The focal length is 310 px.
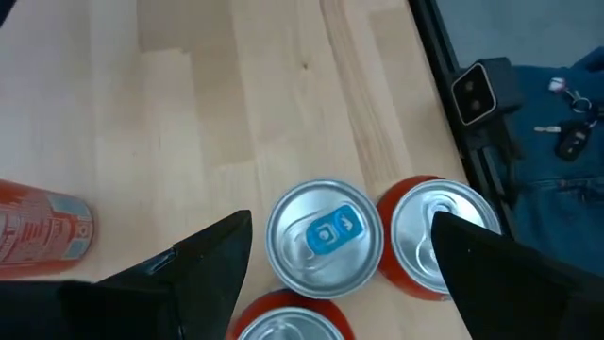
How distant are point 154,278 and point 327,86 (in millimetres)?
266

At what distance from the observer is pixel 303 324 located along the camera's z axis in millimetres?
138

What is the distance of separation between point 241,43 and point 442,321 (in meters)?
0.32

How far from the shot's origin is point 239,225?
9.3 centimetres

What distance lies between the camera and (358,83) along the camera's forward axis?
301mm

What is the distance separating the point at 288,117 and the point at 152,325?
0.823ft

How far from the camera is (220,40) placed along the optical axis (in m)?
0.31

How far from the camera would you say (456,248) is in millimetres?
88

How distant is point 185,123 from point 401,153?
20.5cm

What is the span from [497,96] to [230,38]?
0.25 meters

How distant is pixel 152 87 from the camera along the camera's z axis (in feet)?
0.96

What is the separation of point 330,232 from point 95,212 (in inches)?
9.16

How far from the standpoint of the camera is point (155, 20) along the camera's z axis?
12.19 inches

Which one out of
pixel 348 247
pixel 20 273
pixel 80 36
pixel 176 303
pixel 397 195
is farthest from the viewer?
pixel 80 36

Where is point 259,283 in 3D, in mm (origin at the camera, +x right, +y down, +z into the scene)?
(-39, 93, 258)

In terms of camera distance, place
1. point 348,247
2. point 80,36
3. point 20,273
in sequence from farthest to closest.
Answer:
point 80,36, point 20,273, point 348,247

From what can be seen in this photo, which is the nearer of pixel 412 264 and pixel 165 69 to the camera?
pixel 412 264

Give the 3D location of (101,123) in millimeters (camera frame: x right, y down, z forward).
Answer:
(-190, -47, 283)

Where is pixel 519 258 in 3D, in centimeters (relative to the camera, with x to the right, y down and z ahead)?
(4.8, 1.9, 6.8)

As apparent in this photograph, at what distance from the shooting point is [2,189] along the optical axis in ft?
0.60

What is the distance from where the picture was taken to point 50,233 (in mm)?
211

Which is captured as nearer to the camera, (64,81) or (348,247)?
(348,247)

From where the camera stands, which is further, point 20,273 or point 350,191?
point 20,273
